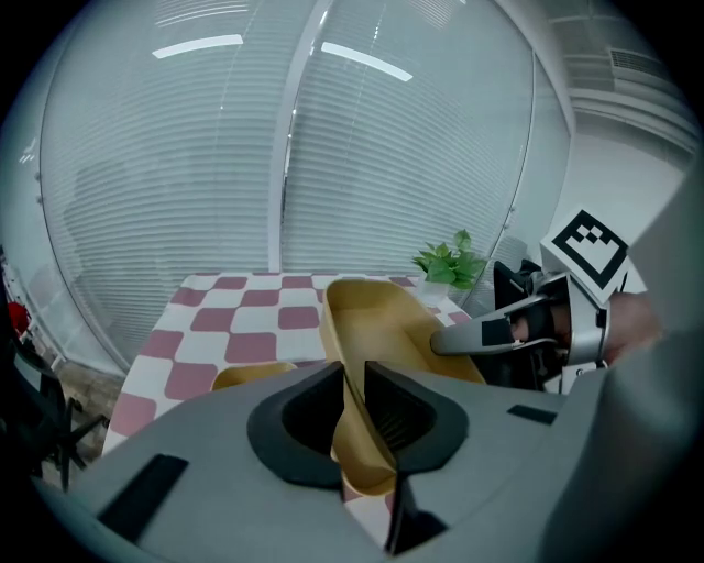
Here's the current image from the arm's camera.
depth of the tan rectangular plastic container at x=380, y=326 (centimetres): 19
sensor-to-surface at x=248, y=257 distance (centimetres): 43
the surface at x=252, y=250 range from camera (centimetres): 43
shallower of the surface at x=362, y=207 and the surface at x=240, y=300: surface at x=240, y=300
